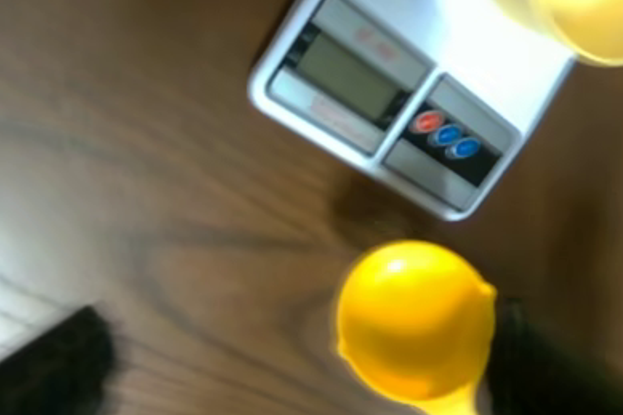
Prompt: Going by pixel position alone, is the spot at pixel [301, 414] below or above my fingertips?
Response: In the shot, the spot at pixel [301, 414] is below the fingertips.

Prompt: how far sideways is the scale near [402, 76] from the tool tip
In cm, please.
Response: Roughly 4.9 cm to the right.

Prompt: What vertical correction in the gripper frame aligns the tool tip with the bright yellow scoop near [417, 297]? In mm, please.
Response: Shift 76 mm down.

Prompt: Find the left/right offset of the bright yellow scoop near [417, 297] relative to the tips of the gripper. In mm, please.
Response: That's 48 mm to the right.

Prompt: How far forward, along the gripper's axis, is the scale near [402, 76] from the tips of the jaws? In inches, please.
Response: The scale near [402, 76]: 6.7 in.

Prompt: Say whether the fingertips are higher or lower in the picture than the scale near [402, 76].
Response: The fingertips are lower in the picture.

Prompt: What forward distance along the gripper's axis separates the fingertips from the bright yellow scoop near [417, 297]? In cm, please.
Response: Around 9.5 cm to go.

